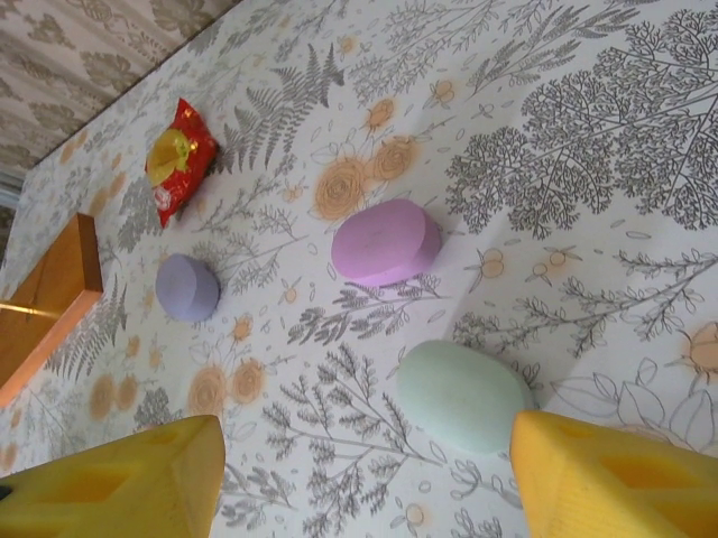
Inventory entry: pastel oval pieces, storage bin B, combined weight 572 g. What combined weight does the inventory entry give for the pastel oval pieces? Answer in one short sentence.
The entry gives a combined weight of 572 g.
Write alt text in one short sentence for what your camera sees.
Yellow gripper fingers above a floral-patterned surface with pastel rounded objects, a shiny red-and-yellow packet and an orange-brown item.
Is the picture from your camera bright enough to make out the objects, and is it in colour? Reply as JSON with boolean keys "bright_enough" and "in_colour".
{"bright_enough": true, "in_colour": true}
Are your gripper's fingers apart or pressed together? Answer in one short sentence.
My gripper's fingers are apart.
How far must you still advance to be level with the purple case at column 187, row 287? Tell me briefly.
211 millimetres.
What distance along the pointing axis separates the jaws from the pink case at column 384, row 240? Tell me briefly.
Something like 142 millimetres.
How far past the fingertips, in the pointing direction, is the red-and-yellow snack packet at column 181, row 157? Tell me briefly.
Approximately 317 millimetres.
